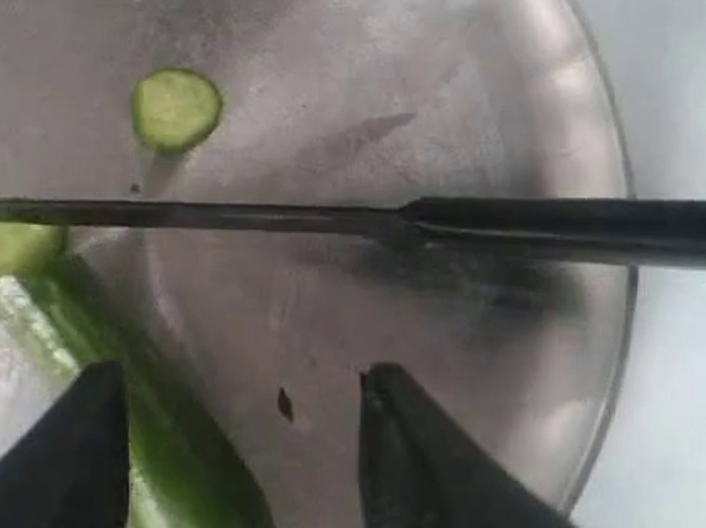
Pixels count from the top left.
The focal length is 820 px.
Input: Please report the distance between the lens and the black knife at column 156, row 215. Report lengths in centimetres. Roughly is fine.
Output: I'd say 21 cm.
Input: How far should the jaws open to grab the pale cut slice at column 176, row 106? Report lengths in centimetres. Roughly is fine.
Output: Around 2 cm across.
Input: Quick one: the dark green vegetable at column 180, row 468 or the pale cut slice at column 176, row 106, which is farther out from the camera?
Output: The pale cut slice, it's more distant.
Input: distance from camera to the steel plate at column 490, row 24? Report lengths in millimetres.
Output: Approximately 229 mm.
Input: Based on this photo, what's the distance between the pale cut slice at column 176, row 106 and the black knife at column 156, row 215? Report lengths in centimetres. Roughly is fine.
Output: It comes to 3 cm.
